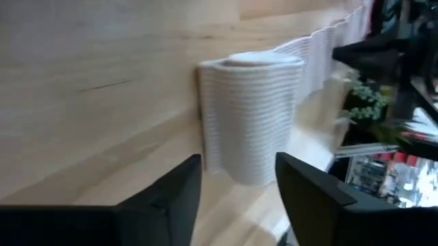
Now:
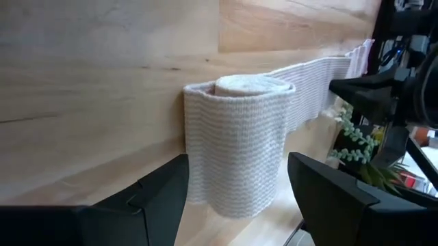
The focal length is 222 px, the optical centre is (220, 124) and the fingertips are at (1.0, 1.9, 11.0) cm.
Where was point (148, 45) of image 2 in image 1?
[183, 17]
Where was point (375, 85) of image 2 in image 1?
[378, 48]
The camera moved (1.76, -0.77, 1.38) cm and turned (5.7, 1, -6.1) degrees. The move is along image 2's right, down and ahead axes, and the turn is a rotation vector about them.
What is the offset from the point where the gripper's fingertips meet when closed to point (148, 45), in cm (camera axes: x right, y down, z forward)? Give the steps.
Match in image 1: (183, 17)
Lens distortion: small
With the camera's turn undone = (183, 17) rotated by (-5.7, -1, 6.1) degrees = (191, 39)
Disparity in x = 191 - 148 = 43 px
Pixels from centre = 191 - 220 = -29 px
Depth = (focal length × move right - pixels from centre × move ahead) / disparity = (222 × 1.76 - (-29) × 1.38) / 43 = (390.72 - (-40.02)) / 43 = 430.74 / 43 = 10.0 cm
Right of the camera = (x - centre x) × depth / focal length = (148 - 220) × 10.0 / 222 = -3.2 cm
Down from the camera = (y - centre y) × depth / focal length = (45 - 124) × 10.0 / 222 = -3.6 cm
Offset = (right, down, depth) - fingertips = (-3.2, -3.6, 10.0) - (1.0, 1.9, 11.0) = (-4.2, -5.5, -1.0) cm
Between the fingers? no
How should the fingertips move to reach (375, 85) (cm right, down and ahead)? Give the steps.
Match in image 1: (378, 48)
Lens distortion: small
With the camera's turn undone = (378, 48) rotated by (-5.7, -1, 6.1) degrees = (374, 89)
Disparity in y = 89 - 85 = 4 px, too small to triangulate
Depth ≈ 28.5 cm
Right of the camera ≈ 20.1 cm
Down from the camera ≈ -5.2 cm
Offset = (right, down, depth) - fingertips = (20.1, -5.2, 28.5) - (1.0, 1.9, 11.0) = (19.1, -7.1, 17.5) cm
Between the fingers? no
